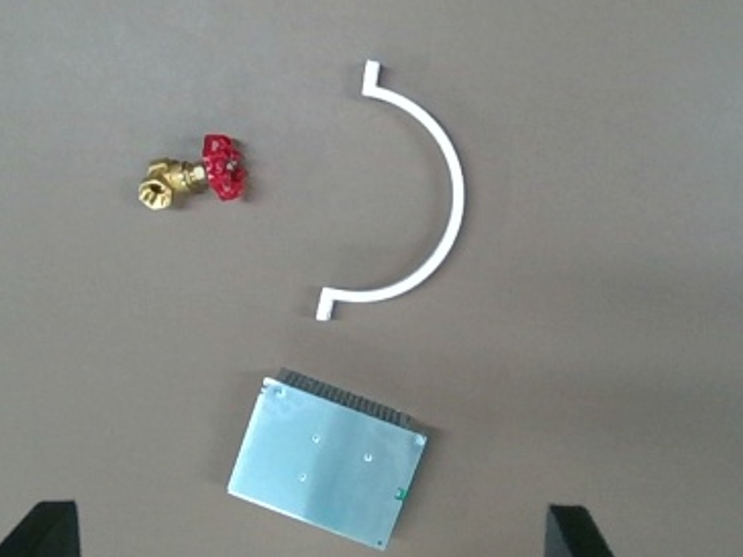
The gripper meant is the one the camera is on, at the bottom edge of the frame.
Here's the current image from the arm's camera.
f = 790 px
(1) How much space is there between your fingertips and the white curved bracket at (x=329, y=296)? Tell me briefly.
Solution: Around 434 mm to the white curved bracket at (x=329, y=296).
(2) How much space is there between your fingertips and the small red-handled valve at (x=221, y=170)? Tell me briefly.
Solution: Around 435 mm to the small red-handled valve at (x=221, y=170).
